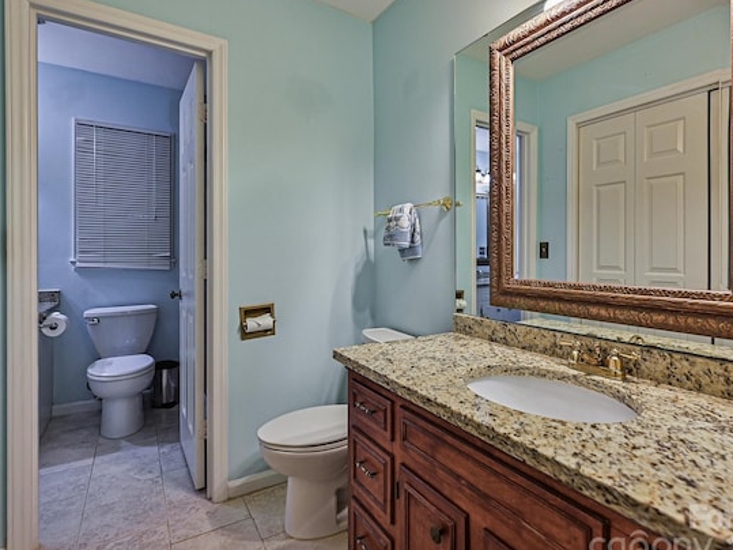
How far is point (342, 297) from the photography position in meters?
2.26

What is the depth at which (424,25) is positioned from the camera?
184 centimetres

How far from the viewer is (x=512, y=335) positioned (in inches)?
55.7

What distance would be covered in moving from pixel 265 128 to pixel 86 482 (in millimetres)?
2059

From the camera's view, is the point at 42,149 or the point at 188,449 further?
the point at 42,149

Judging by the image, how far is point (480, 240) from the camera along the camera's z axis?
159 cm

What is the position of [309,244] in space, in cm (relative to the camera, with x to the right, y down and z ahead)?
(-30, -17, 216)

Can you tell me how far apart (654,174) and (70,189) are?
3609 millimetres

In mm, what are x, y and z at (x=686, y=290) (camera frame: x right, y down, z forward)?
(823, 40, 954)

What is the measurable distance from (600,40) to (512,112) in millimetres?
359

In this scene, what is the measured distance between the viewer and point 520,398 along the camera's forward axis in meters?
1.15

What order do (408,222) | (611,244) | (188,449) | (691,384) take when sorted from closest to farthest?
(691,384)
(611,244)
(408,222)
(188,449)

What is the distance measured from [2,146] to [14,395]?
3.06 ft

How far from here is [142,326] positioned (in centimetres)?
311

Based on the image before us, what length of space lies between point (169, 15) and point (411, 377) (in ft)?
6.26

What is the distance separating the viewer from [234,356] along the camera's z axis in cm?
200

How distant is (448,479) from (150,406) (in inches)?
120

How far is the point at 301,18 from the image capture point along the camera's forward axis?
207 cm

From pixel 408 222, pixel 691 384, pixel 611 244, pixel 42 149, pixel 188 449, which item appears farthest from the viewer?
pixel 42 149

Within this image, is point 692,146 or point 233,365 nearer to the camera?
point 692,146

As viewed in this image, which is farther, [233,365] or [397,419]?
[233,365]

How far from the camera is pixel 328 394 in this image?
7.47ft

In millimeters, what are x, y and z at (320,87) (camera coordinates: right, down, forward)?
(-248, -1030, 2137)
